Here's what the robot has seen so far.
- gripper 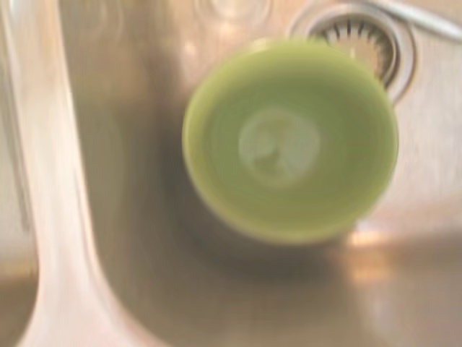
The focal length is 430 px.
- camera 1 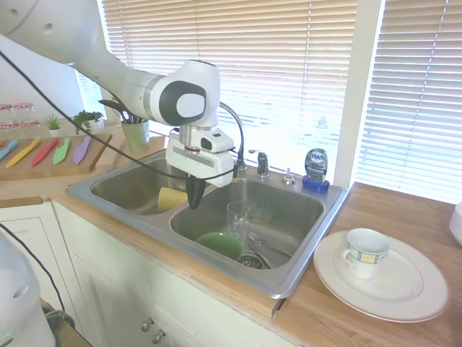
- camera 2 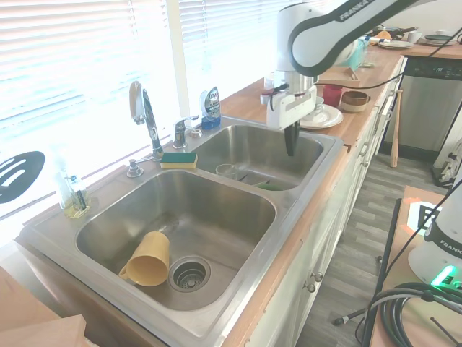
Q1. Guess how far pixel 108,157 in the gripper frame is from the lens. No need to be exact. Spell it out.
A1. Two hundred forty-nine millimetres.

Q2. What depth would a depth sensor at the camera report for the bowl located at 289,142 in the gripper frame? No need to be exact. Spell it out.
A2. Three hundred ninety-two millimetres.

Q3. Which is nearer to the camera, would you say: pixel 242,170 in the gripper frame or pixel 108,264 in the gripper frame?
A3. Pixel 108,264 in the gripper frame.

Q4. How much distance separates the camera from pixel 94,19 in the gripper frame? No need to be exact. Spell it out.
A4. Two hundred sixty-four millimetres.

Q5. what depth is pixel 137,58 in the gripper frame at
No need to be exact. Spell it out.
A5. Three hundred forty-nine millimetres.

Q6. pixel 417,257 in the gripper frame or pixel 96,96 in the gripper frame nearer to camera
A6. Pixel 96,96 in the gripper frame.

